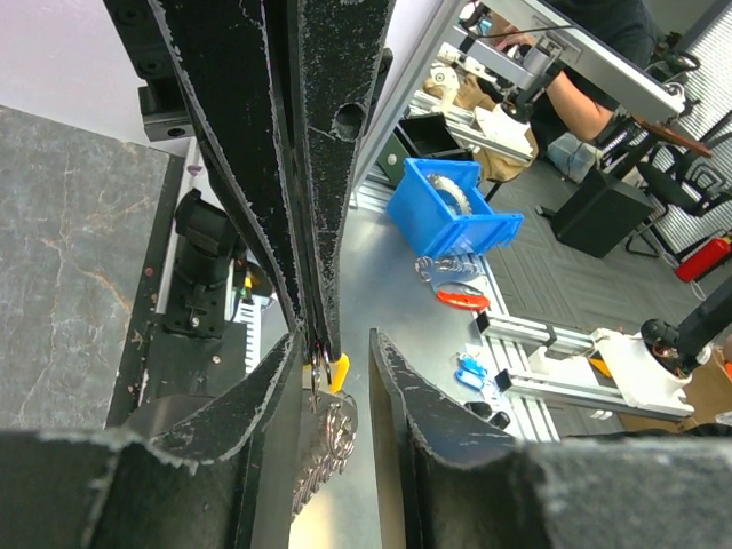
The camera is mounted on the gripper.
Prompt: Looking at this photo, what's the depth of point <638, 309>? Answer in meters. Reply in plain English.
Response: Point <638, 309> has a depth from the camera of 3.065 m.

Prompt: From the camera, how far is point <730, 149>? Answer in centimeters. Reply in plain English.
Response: Point <730, 149> is at a depth of 357.1 cm.

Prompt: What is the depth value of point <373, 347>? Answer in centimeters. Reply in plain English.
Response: The distance between the lens and point <373, 347> is 12.7 cm.

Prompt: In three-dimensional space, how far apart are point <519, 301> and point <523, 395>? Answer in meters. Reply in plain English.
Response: The segment joining point <519, 301> and point <523, 395> has a length of 1.819 m.

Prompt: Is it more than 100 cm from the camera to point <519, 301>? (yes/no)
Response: yes

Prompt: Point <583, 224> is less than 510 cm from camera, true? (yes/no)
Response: yes

